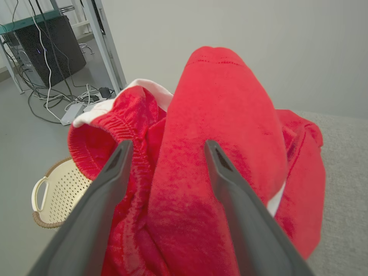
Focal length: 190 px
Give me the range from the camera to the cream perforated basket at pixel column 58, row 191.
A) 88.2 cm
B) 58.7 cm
B) 58.7 cm
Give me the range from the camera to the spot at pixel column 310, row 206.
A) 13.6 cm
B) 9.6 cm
A) 13.6 cm
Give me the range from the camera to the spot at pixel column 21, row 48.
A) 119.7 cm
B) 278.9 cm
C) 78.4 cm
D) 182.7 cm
A) 119.7 cm
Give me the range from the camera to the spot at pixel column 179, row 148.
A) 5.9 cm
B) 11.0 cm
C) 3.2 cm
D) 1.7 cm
B) 11.0 cm
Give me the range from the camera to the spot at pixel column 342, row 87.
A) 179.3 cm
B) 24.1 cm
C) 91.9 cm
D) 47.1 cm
D) 47.1 cm
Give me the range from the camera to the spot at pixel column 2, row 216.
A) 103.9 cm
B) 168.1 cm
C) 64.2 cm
C) 64.2 cm
